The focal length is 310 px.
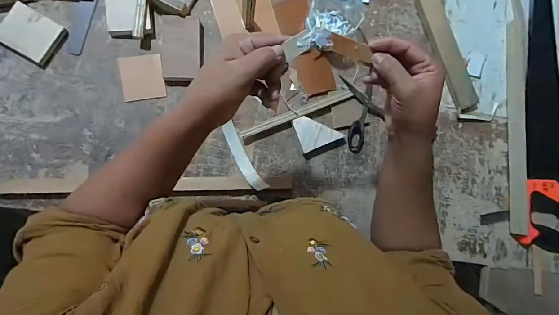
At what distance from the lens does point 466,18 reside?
0.613m

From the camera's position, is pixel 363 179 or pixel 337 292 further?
pixel 363 179

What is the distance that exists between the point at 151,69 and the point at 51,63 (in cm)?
15.3

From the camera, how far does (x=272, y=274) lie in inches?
10.26

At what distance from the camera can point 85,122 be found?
0.496 meters

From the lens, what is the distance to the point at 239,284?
0.801 feet

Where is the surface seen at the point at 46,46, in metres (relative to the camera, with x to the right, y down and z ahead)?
(-0.367, -0.175, 0.485)

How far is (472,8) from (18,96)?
83.1cm

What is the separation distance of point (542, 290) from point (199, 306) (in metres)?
0.687

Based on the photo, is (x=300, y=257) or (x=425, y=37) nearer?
(x=300, y=257)

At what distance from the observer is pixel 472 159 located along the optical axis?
0.587 meters

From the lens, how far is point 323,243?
12.24 inches

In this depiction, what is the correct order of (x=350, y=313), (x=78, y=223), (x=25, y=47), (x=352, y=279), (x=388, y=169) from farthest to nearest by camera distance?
(x=25, y=47), (x=388, y=169), (x=78, y=223), (x=352, y=279), (x=350, y=313)

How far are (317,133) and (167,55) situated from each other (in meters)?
0.285

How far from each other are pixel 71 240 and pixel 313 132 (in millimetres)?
372

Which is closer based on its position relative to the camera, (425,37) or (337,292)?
(337,292)

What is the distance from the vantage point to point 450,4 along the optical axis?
23.84 inches

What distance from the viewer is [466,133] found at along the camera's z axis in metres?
0.588

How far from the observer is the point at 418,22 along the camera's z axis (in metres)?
0.590

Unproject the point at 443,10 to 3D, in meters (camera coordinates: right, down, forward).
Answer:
(0.318, -0.284, 0.596)

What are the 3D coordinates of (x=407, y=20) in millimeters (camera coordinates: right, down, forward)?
(246, -262, 590)

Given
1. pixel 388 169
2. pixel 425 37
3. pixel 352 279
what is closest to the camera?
pixel 352 279

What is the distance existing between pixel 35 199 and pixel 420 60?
1.904 ft
